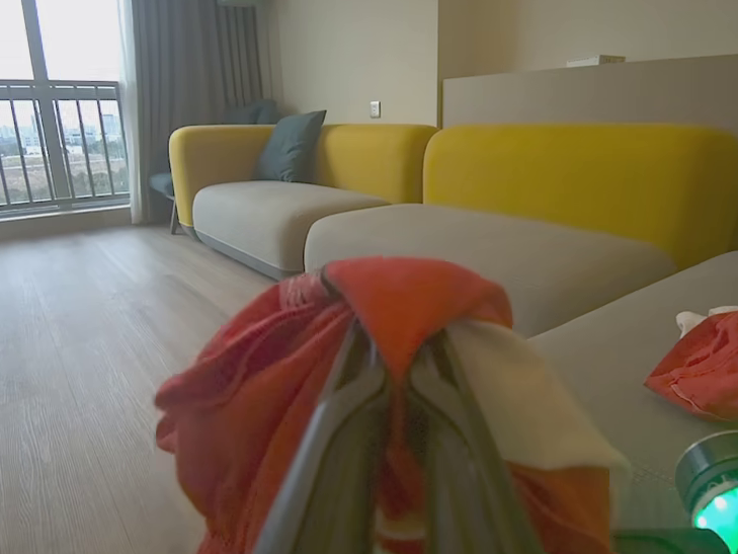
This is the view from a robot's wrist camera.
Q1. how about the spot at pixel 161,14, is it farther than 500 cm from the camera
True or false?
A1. false

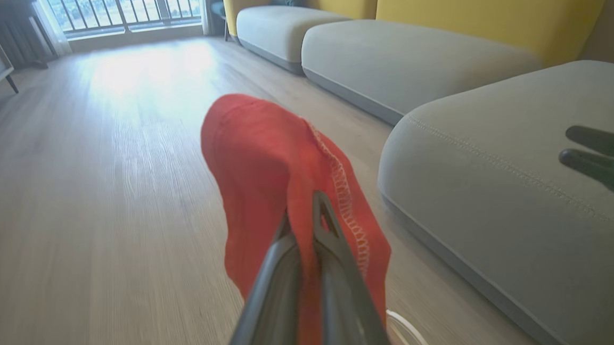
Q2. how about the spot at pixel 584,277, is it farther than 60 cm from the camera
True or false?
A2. false

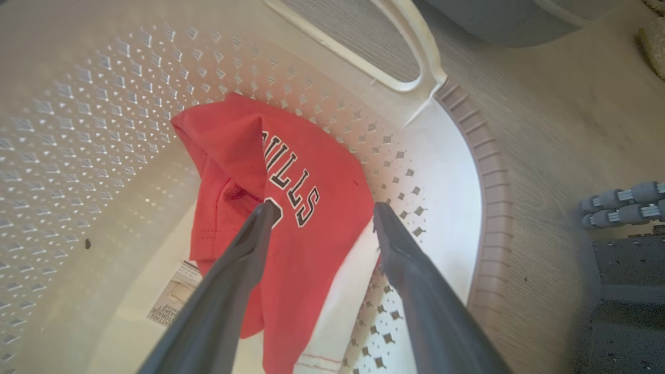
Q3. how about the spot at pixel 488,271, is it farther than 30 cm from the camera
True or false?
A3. false

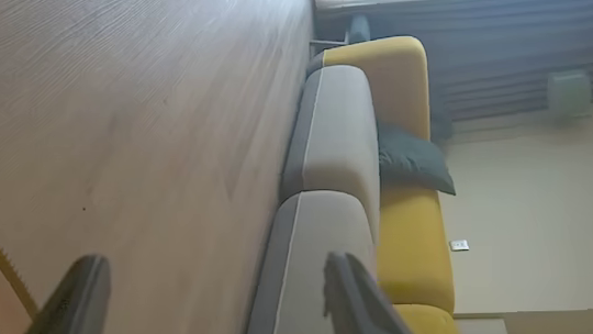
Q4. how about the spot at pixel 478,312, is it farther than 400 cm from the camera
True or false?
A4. false

